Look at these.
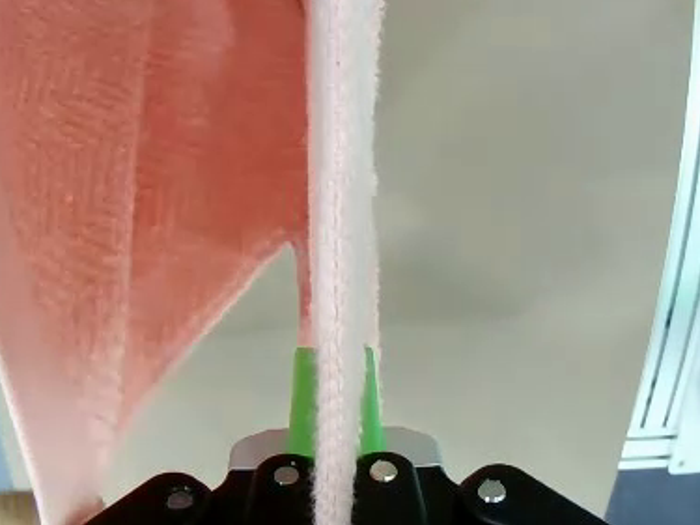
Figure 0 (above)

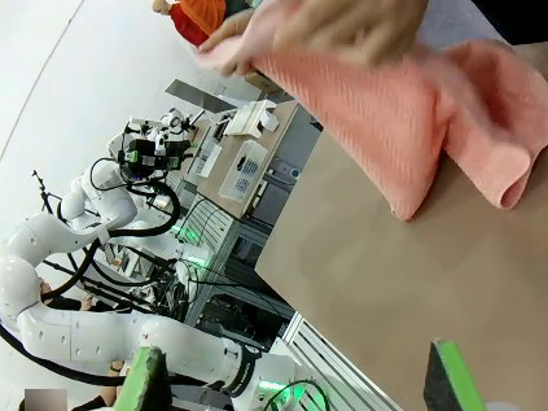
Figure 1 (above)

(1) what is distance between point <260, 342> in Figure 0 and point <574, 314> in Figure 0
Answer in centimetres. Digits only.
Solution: 25.6
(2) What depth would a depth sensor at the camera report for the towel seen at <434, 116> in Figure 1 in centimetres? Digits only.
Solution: 62.3
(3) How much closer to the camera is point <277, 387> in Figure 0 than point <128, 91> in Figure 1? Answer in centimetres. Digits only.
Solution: 342.8
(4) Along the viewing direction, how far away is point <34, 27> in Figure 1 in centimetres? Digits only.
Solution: 358.4
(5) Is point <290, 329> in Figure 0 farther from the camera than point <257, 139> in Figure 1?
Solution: no
